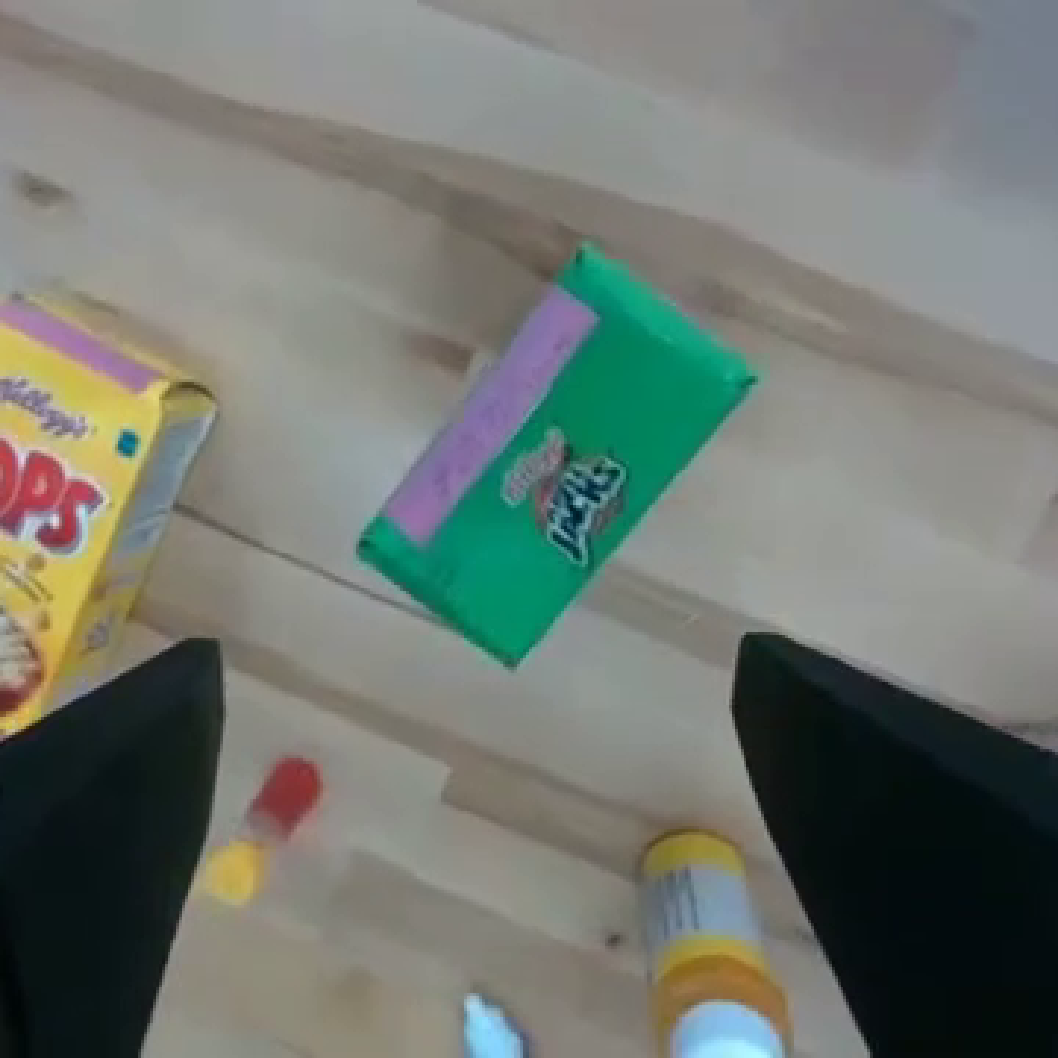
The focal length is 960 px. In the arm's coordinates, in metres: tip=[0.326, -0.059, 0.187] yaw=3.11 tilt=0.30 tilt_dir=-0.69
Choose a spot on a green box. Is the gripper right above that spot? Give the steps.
Green box: pixel (556, 454)
Going straight down, the gripper lands at: (562, 559)
Gap right in the image ≈ -0.002 m
Gap up in the image ≈ 0.020 m
Image right, in the arm's axes = (cos(yaw), sin(yaw)) = (cos(3.11), sin(3.11)) = (-1.000, 0.032)
Image up, in the arm's axes = (-sin(yaw), cos(yaw)) = (-0.032, -1.000)
Move = gap right · image right + gap up · image up = -0.002 · (-1.000, 0.032) + 0.020 · (-0.032, -1.000) = (0.001, -0.020) m
Target = tip + move = (0.326, -0.059) + (0.001, -0.020) = (0.327, -0.079) m
Distance to move = √(0.001² + (-0.020)²) = 0.02002 m
Lined up (within 0.02 m)? 0.02002 ≥ 0.02, so no
